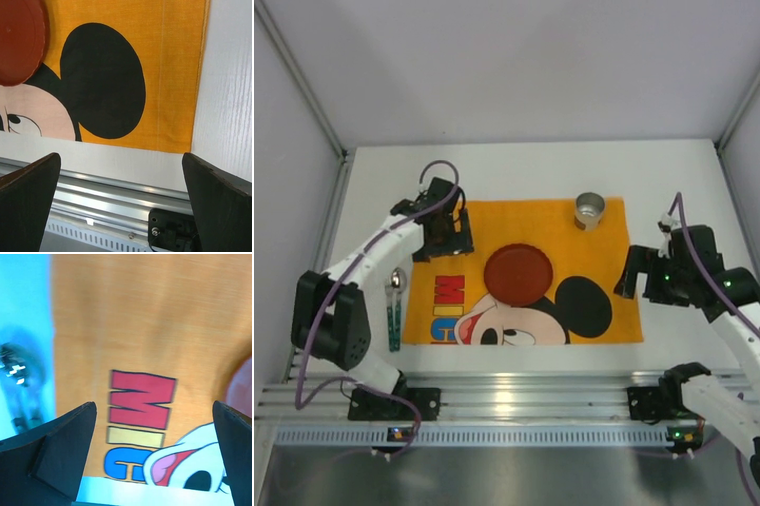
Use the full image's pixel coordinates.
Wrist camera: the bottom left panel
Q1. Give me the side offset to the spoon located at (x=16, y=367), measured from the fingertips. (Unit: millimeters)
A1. 139 mm to the left.

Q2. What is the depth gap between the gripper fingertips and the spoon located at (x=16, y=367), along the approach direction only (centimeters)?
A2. Approx. 5.9 cm.

